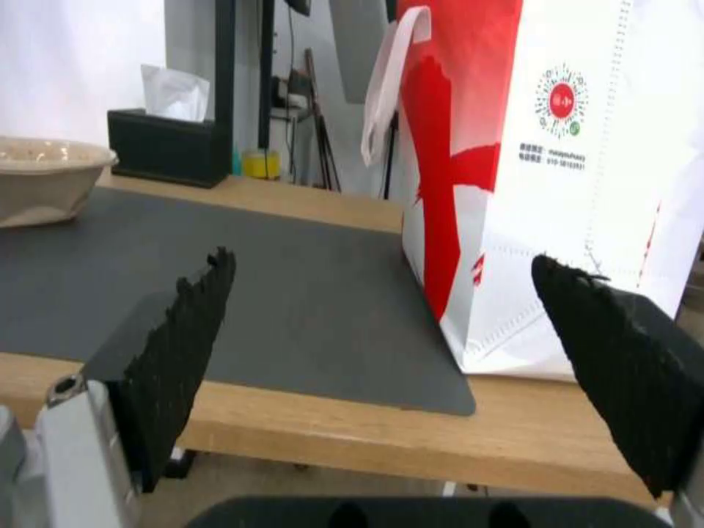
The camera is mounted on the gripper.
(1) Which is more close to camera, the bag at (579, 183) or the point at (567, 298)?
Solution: The point at (567, 298).
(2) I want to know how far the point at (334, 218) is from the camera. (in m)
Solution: 0.706 m.
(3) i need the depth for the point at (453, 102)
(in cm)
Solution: 33.6 cm.
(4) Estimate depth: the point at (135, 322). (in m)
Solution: 0.088 m.
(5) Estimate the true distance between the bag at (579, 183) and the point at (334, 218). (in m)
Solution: 0.457 m.
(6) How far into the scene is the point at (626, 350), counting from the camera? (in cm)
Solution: 8.9 cm.
